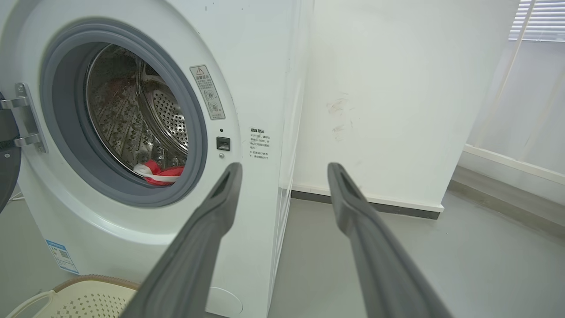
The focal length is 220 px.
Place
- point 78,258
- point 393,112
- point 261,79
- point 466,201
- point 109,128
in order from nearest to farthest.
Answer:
point 261,79 → point 78,258 → point 109,128 → point 393,112 → point 466,201

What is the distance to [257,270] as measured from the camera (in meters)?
0.449

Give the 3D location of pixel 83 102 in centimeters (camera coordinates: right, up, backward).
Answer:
(-44.1, 12.2, -47.1)

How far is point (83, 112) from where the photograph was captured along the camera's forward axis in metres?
0.478

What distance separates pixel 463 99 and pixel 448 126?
0.108m

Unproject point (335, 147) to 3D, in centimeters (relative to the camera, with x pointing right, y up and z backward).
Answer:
(23.7, 4.2, -95.1)

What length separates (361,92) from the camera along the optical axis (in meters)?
0.851

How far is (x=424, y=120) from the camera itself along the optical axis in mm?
844

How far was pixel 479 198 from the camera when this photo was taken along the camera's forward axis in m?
1.179

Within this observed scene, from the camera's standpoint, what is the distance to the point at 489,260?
784 millimetres

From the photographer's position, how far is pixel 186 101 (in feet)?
1.130

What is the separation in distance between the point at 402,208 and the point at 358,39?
2.468 feet

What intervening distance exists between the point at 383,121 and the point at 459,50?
0.343 m

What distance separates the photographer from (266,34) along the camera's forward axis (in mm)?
273

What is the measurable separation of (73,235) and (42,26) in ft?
1.501

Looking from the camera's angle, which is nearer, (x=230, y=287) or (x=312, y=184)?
(x=230, y=287)

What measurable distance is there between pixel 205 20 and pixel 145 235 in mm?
456

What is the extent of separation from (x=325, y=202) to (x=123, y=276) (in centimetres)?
81.2

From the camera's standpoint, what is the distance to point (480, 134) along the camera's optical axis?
1.292 meters

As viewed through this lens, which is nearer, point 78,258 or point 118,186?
point 118,186

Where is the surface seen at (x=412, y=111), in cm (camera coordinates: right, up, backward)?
(51.1, 17.7, -84.1)

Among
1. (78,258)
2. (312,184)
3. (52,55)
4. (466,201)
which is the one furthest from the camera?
(466,201)

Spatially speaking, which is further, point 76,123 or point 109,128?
point 109,128
